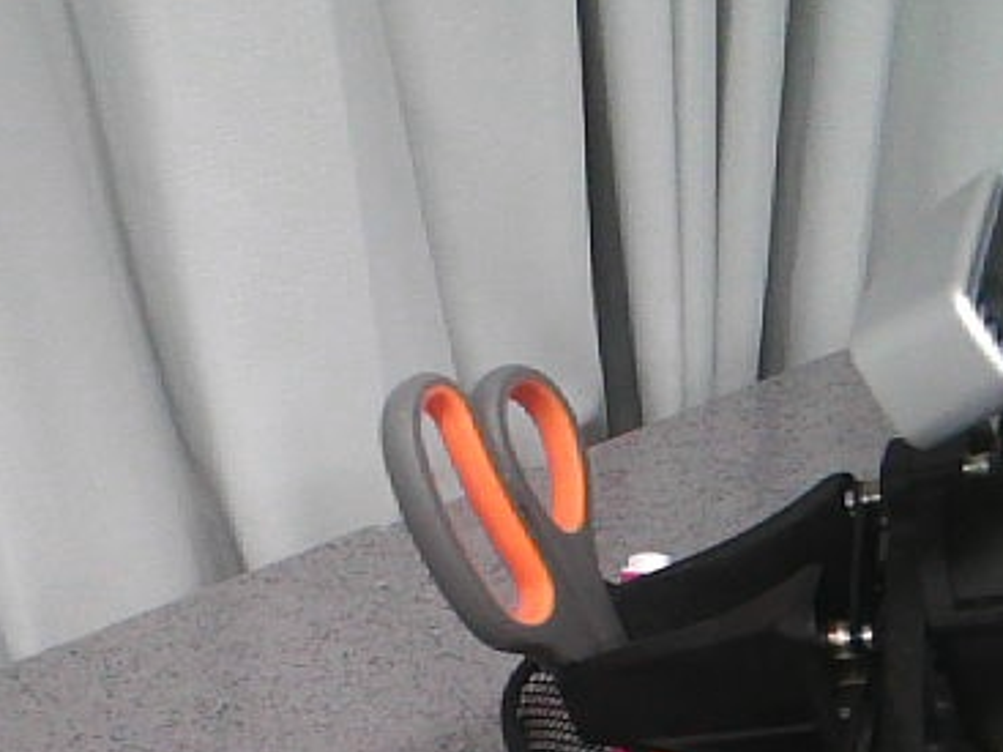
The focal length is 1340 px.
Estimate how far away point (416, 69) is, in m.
0.584
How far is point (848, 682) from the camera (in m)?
0.283
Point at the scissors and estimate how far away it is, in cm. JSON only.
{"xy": [561, 619], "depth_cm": 31.8}
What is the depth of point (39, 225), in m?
0.503
